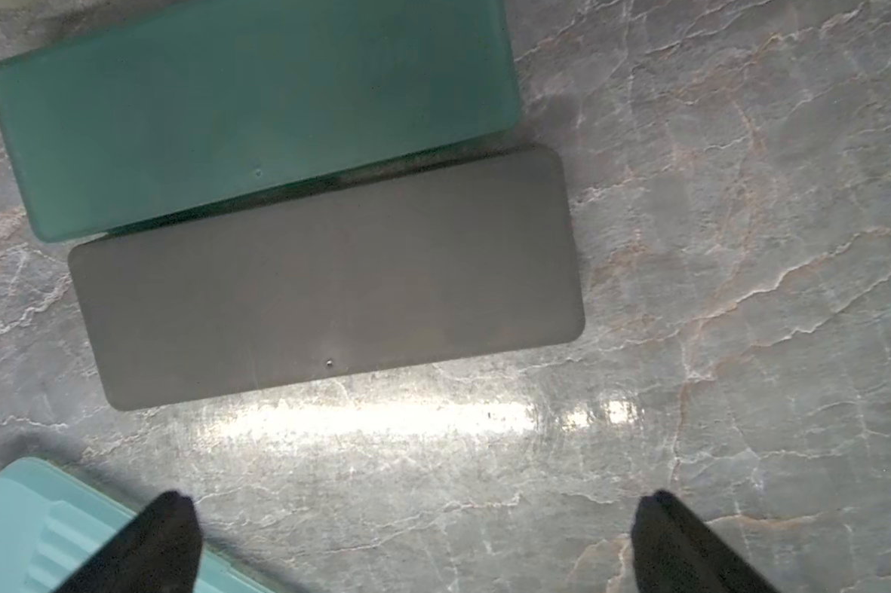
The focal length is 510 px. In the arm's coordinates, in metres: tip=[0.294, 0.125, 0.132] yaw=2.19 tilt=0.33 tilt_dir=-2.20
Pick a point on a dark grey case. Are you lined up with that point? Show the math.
Dark grey case: at (413, 269)
Spot straight below the gripper: (437, 348)
Error right in the picture: about -0.010 m
Error up in the picture: about 0.028 m
Picture right, in the arm's axes = (cos(yaw), sin(yaw)) = (cos(2.19), sin(2.19)) = (-0.580, 0.814)
Picture up, in the arm's axes = (-sin(yaw), cos(yaw)) = (-0.814, -0.580)
Move = error right * picture right + error up * picture up = -0.010 * (-0.580, 0.814) + 0.028 * (-0.814, -0.580) = (-0.017, -0.024) m
Target = tip + move = (0.294, 0.125) + (-0.017, -0.024) = (0.277, 0.101) m
Distance to move = sqrt((-0.017)^2 + (-0.024)^2) = 0.029 m
Lined up (within 0.02 m)? 0.029 >= 0.02, so no
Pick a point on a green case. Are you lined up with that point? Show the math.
Green case: at (323, 71)
Spot straight below the gripper: (437, 348)
Error right in the picture: about -0.041 m
Error up in the picture: about 0.092 m
Picture right, in the arm's axes = (cos(yaw), sin(yaw)) = (cos(2.19), sin(2.19)) = (-0.580, 0.814)
Picture up, in the arm's axes = (-sin(yaw), cos(yaw)) = (-0.814, -0.580)
Move = error right * picture right + error up * picture up = -0.041 * (-0.580, 0.814) + 0.092 * (-0.814, -0.580) = (-0.051, -0.087) m
Target = tip + move = (0.294, 0.125) + (-0.051, -0.087) = (0.243, 0.038) m
Distance to move = sqrt((-0.051)^2 + (-0.087)^2) = 0.101 m
Lined up (within 0.02 m)? 0.101 >= 0.02, so no
